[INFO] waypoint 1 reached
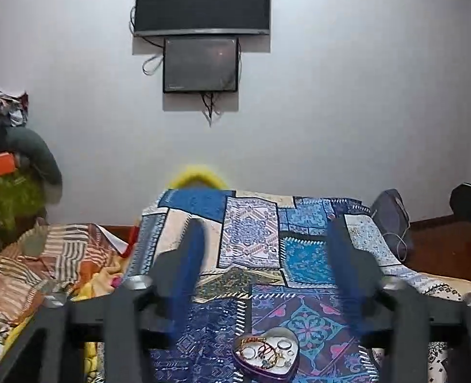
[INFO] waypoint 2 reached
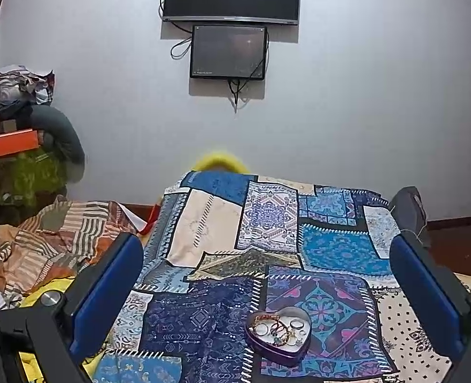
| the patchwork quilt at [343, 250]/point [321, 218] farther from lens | point [321, 218] |
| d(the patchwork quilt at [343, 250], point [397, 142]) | 1.2 m |
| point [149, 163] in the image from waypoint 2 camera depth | 1.7 m |
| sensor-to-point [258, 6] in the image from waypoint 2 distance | 1.3 m |
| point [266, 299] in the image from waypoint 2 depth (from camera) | 0.5 m |
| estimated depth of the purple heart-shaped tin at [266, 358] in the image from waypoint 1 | 0.4 m |
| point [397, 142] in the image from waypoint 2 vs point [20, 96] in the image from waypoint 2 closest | point [20, 96] in the image from waypoint 2 |
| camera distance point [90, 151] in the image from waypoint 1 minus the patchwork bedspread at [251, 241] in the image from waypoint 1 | 0.7 m |
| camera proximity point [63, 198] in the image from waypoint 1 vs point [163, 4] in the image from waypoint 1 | point [163, 4] in the image from waypoint 1 |
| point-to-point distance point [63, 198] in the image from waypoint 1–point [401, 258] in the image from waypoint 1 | 2.1 m |
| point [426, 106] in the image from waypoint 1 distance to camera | 1.6 m |
